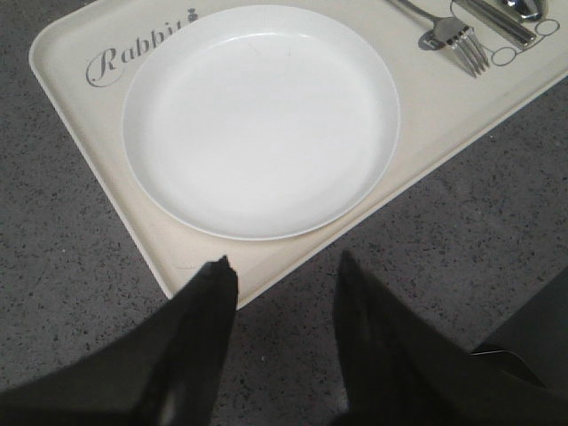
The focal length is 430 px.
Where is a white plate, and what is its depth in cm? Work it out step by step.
Location: (261, 120)
Edges: (122, 122), (398, 122)
Size in the image = 398 − 122 = 276 px
Physical size ≈ 18.4 cm
Distance from the camera = focal length × physical size ÷ size in the image = 430 × 18.4 ÷ 276 = 28.7 cm
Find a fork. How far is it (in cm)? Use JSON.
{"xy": [454, 33], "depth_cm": 32.1}
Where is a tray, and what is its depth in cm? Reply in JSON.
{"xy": [85, 58], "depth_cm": 34.0}
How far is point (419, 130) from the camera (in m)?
0.304
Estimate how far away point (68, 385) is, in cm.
6.5
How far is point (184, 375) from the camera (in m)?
0.083
